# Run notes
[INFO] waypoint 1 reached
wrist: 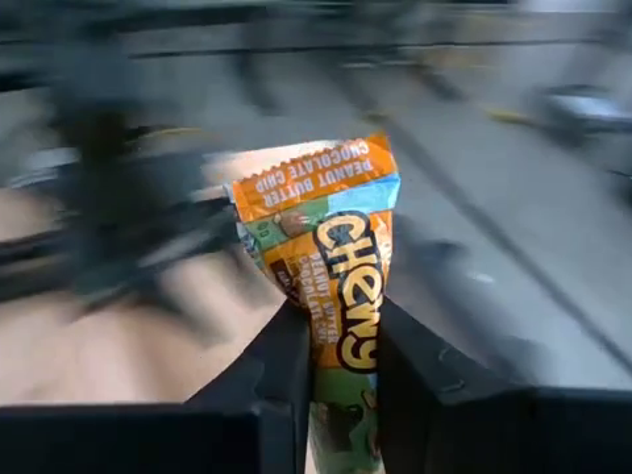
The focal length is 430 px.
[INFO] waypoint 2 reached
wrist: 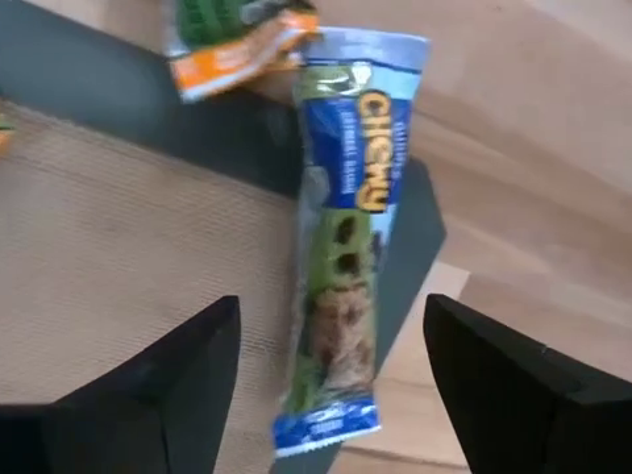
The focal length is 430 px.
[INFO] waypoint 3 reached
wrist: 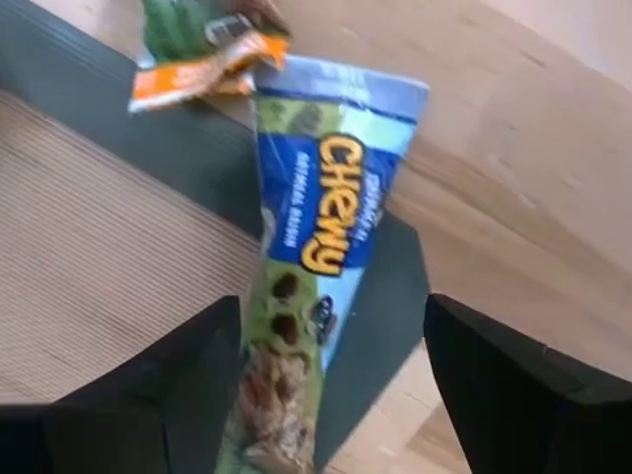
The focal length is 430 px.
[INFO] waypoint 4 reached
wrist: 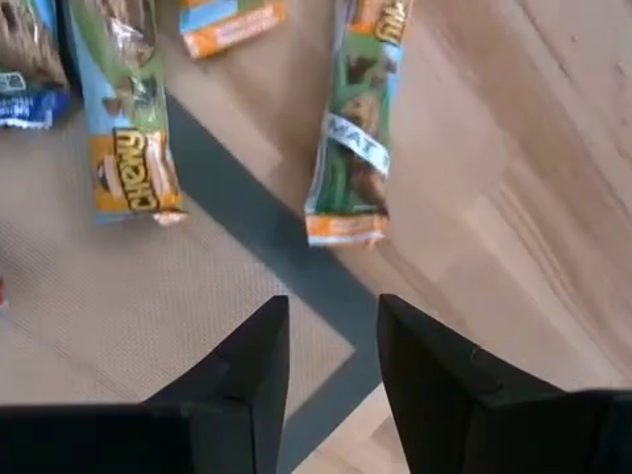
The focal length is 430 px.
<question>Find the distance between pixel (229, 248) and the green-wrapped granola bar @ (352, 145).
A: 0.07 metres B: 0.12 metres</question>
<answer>A</answer>
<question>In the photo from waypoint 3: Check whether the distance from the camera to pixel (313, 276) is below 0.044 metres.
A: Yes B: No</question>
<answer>B</answer>
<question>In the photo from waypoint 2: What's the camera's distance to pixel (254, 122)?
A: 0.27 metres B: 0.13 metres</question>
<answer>B</answer>
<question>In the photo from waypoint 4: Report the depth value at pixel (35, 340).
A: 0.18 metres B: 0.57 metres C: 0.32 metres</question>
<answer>A</answer>
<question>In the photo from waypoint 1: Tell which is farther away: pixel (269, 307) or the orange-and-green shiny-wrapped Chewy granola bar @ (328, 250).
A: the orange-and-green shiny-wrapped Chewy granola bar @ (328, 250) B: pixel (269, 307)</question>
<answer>B</answer>
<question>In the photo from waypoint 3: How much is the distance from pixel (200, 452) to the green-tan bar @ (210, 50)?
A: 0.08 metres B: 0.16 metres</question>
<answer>A</answer>
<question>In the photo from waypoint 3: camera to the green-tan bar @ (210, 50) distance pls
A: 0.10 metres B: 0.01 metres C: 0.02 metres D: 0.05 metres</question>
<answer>A</answer>
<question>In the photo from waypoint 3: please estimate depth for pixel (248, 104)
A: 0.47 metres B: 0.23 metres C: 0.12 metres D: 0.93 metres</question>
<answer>C</answer>
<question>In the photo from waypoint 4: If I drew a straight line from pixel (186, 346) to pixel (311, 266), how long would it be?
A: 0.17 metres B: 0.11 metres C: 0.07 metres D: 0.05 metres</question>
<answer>C</answer>
